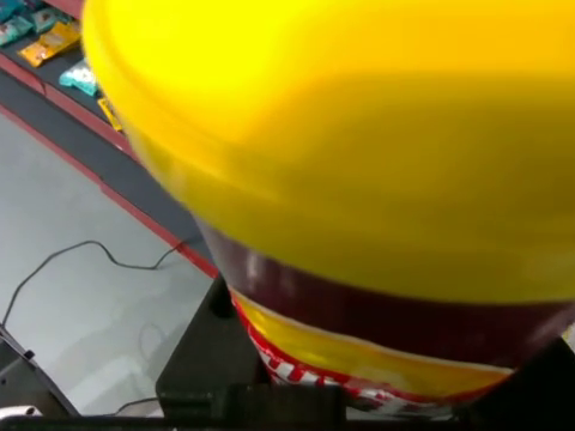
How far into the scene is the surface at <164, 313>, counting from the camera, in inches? 51 in or so.
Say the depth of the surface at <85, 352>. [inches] It's about 50 in away.
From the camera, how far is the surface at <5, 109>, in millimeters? The surface at <5, 109> sits about 1679 mm away.
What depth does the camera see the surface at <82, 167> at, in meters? 1.52 m.
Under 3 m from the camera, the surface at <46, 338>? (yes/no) yes
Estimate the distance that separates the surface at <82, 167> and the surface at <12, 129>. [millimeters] approx 445 mm
